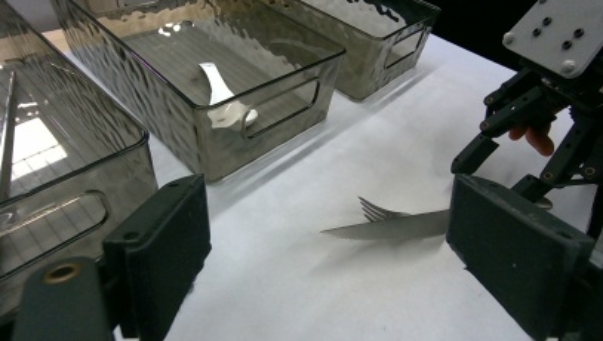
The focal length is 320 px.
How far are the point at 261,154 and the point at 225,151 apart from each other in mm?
44

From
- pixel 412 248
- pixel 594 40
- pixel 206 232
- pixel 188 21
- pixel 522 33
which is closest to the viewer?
pixel 206 232

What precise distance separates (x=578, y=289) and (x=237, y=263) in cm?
18.4

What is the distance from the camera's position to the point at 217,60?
37.8cm

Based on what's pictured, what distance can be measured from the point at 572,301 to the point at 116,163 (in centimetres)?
18.6

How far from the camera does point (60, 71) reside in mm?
237

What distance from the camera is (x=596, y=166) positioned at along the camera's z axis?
0.21 m

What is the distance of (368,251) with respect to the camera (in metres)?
0.23

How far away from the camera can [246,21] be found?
1.167ft

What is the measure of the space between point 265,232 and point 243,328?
67mm

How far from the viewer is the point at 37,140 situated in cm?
25.7

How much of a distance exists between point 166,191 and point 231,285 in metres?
0.14

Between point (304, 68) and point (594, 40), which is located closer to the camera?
point (594, 40)

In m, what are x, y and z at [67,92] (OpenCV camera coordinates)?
(-0.187, -0.062, 0.256)

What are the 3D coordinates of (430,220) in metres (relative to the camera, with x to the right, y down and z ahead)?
(0.099, 0.038, 0.245)

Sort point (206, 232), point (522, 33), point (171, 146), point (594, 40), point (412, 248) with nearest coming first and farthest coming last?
point (206, 232) < point (594, 40) < point (522, 33) < point (412, 248) < point (171, 146)

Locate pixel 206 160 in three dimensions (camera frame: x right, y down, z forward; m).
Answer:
(-0.069, -0.007, 0.234)

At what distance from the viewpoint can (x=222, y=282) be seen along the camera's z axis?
20.4 centimetres

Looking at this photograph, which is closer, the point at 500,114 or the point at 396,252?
the point at 396,252

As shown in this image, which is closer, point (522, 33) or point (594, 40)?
point (594, 40)

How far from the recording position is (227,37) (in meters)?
0.39

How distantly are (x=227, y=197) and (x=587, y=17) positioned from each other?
0.829 ft

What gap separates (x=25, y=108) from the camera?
278mm
